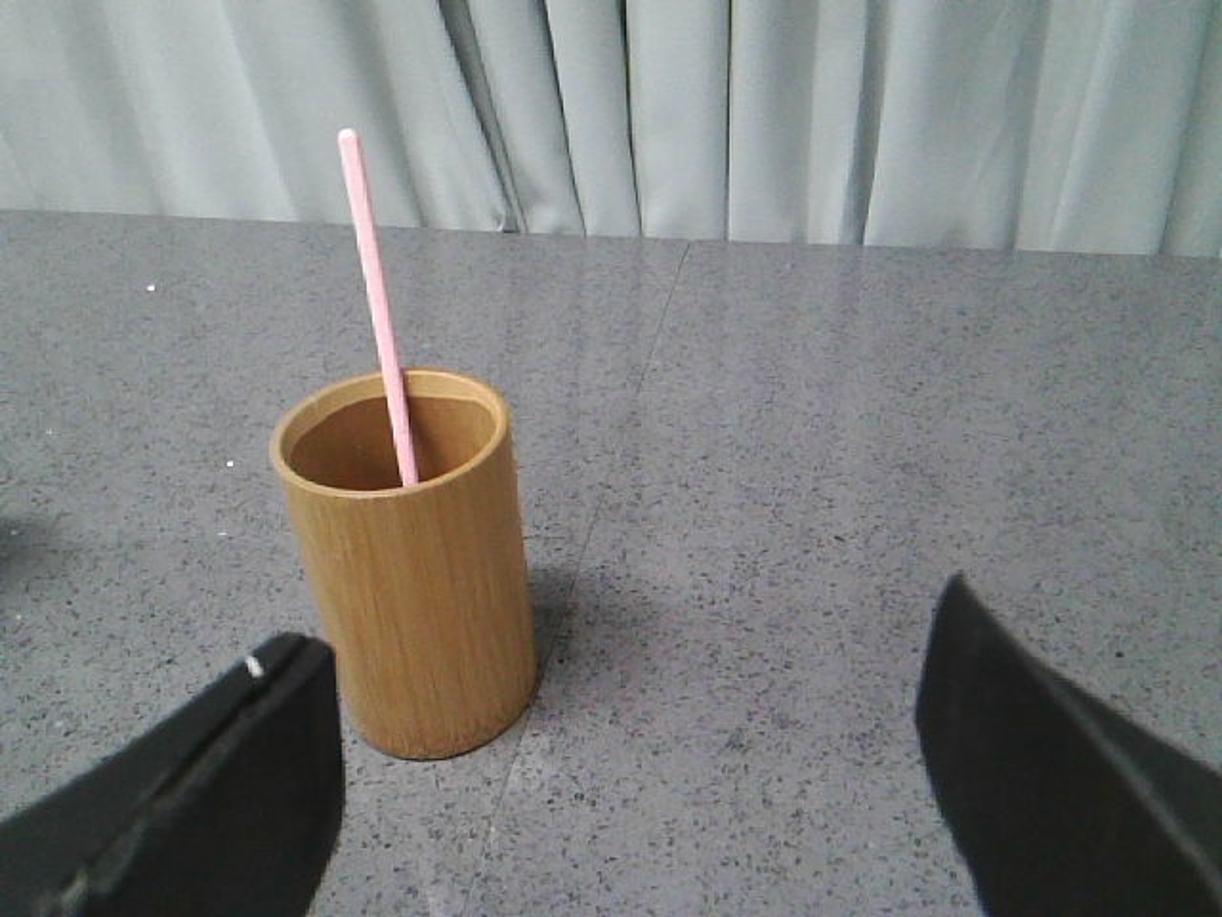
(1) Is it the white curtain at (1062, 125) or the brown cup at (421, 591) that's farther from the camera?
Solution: the white curtain
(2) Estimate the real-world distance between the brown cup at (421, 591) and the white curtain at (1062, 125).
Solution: about 0.60 m
